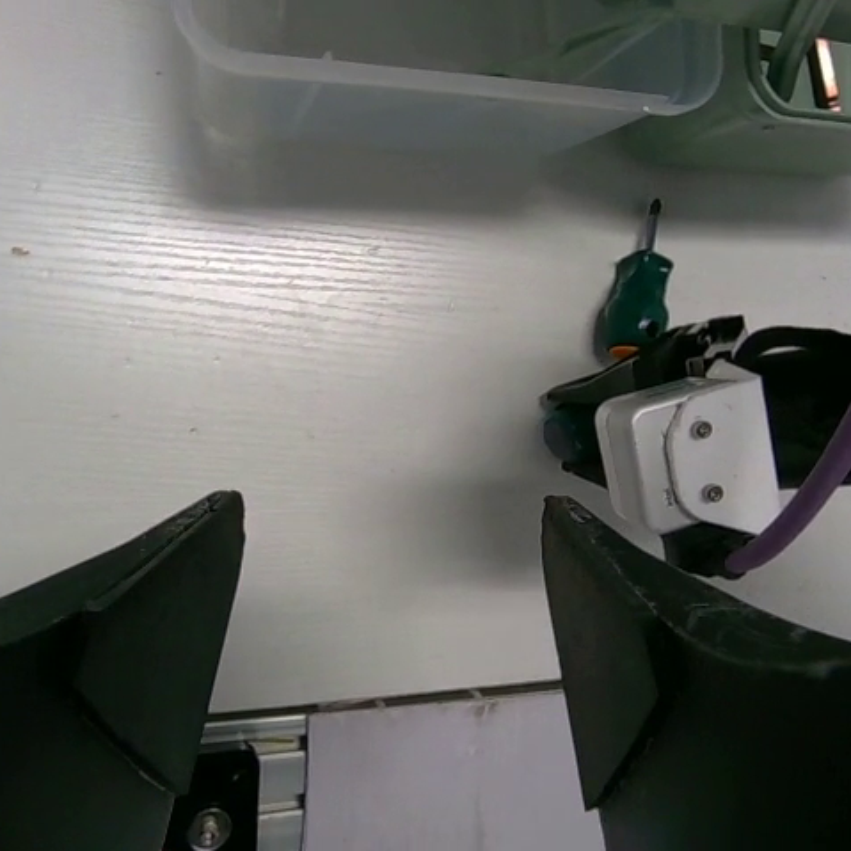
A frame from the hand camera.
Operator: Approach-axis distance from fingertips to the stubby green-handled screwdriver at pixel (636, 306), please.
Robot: 8.1 in ahead.
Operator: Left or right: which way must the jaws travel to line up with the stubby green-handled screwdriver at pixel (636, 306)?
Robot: Hmm, right.
